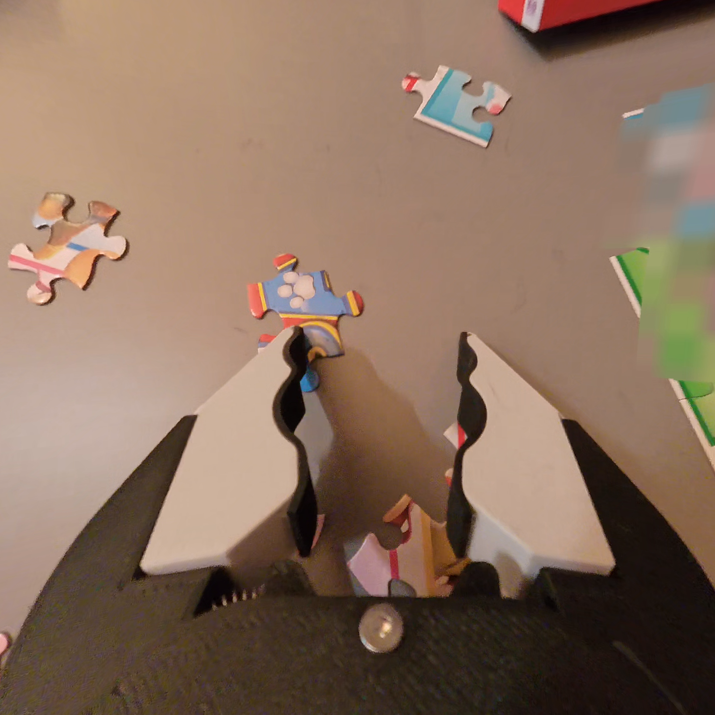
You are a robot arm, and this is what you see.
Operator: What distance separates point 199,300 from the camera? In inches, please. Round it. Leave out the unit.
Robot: 6
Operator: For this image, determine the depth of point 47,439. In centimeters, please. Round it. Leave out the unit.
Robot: 15
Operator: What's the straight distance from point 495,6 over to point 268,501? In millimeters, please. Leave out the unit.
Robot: 257
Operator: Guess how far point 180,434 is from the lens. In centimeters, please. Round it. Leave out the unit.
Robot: 9
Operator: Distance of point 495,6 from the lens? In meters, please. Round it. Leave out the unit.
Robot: 0.20
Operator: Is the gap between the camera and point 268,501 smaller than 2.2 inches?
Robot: no
